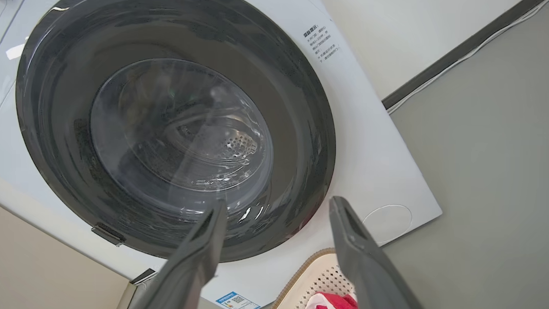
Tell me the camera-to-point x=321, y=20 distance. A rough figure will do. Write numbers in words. thirty-four centimetres
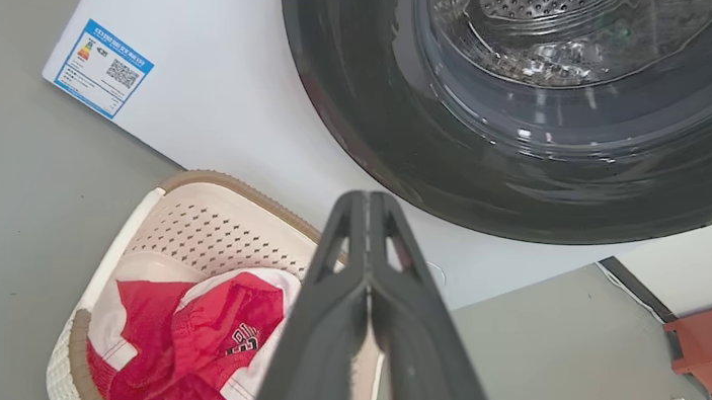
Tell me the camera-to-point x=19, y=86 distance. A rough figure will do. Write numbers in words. fifty-three centimetres
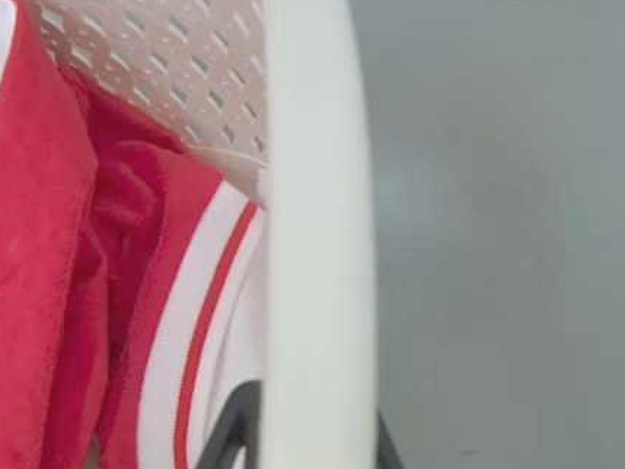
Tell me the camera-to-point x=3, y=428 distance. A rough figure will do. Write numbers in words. thirteen centimetres
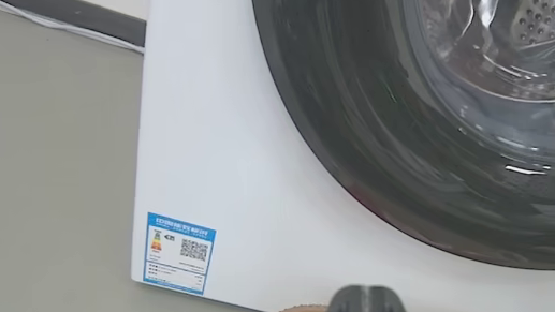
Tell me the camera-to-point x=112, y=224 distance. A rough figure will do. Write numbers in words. seventy-two centimetres
